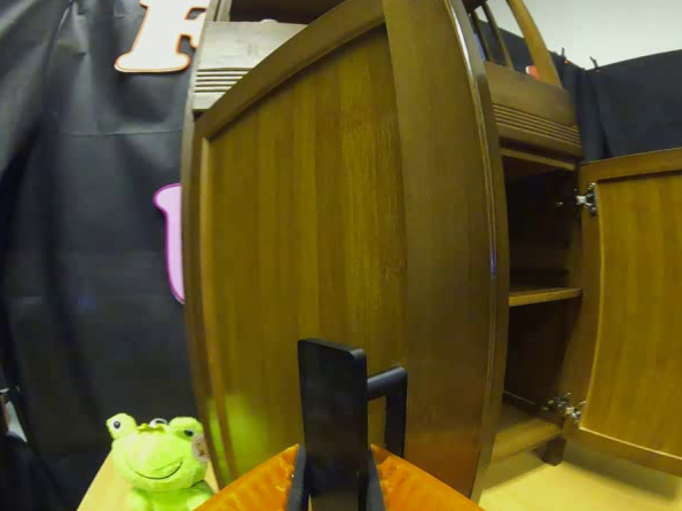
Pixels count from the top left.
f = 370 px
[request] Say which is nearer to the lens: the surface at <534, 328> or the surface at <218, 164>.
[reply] surface at <218, 164>
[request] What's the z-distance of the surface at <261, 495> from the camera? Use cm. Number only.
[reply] 8.6
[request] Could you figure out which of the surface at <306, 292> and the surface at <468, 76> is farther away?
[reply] surface at <306, 292>
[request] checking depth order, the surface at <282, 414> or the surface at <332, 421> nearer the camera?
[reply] surface at <332, 421>
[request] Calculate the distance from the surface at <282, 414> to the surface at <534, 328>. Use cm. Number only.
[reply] 51.3
